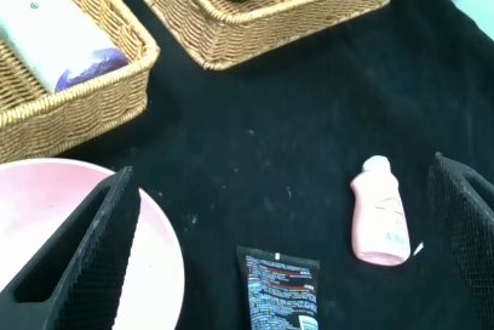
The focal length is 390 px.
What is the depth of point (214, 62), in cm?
41.4
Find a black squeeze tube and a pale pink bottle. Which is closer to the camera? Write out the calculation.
Black squeeze tube: pixel (279, 276), depth ~ 31.7 cm
Pale pink bottle: pixel (382, 237), depth ~ 35.3 cm
Depths: 31.7 < 35.3
Closer to the camera: black squeeze tube
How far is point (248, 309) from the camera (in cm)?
29.1
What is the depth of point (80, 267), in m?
0.079
